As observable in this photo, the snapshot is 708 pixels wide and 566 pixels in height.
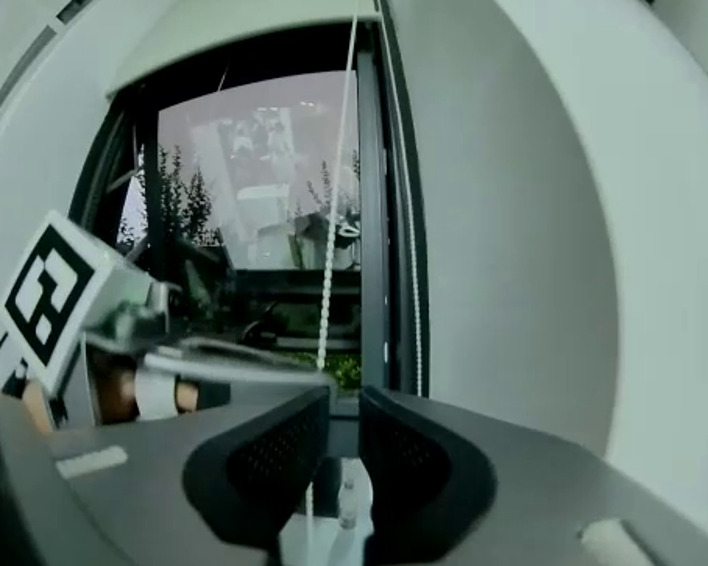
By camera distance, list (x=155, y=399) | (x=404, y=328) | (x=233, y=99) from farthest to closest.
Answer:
1. (x=233, y=99)
2. (x=404, y=328)
3. (x=155, y=399)

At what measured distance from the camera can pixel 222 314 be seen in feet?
2.091

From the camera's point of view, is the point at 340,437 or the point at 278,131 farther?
the point at 278,131

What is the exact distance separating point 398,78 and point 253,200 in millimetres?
432

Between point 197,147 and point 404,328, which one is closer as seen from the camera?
point 404,328

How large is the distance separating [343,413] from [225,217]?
55.6 cm

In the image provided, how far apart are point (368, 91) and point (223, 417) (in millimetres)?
487

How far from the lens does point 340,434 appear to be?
296mm

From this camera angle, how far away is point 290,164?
0.533 meters

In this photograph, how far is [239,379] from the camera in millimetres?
100

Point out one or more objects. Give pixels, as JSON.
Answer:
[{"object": "chain", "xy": [326, 289]}]

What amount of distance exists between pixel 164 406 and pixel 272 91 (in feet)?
2.257

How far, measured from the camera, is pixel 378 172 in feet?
1.087

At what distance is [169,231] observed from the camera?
0.578 metres

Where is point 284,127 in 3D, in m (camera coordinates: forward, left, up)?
(0.509, 0.172, 0.389)

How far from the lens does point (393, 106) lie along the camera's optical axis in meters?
0.303

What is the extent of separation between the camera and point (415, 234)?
0.914ft

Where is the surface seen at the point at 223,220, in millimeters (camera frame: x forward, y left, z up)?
(573, 350, 167)
